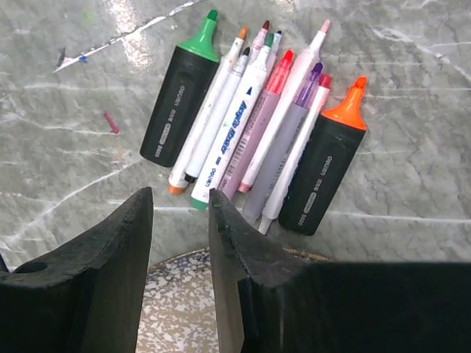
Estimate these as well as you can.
[INFO] fingertip approach distance the white marker at x=235, y=119: 75 mm
[INFO] the white marker at x=235, y=119 lateral offset from jaws: 30 mm right
